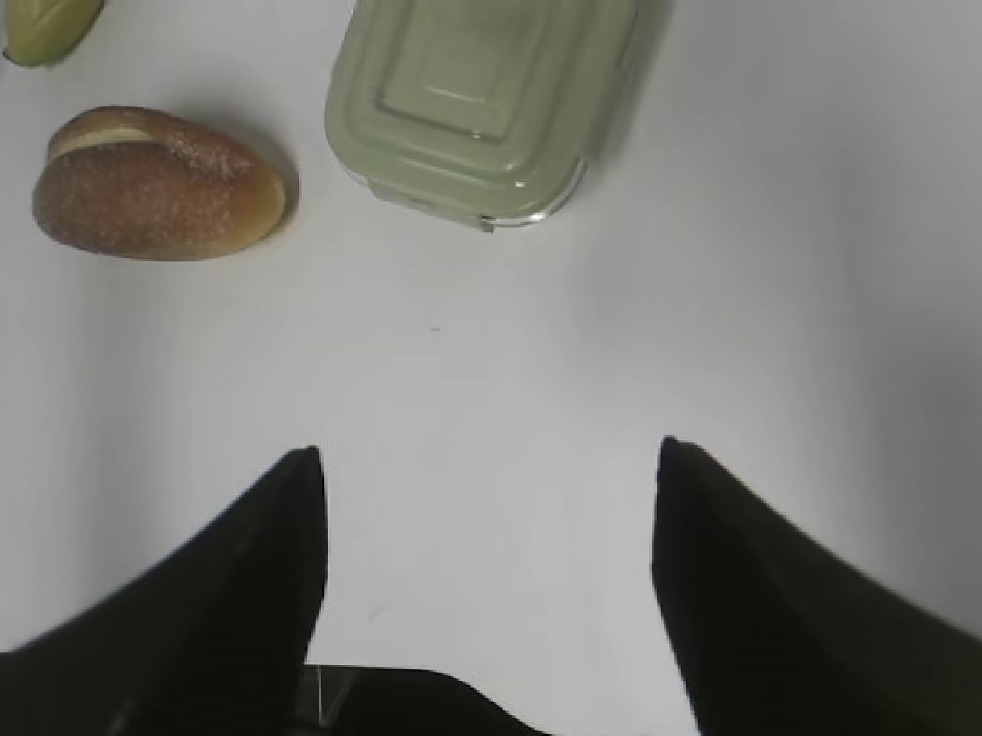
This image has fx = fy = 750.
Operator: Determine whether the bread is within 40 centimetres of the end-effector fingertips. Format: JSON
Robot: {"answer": true}
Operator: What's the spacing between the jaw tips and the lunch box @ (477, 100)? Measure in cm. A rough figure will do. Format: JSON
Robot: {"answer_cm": 17}
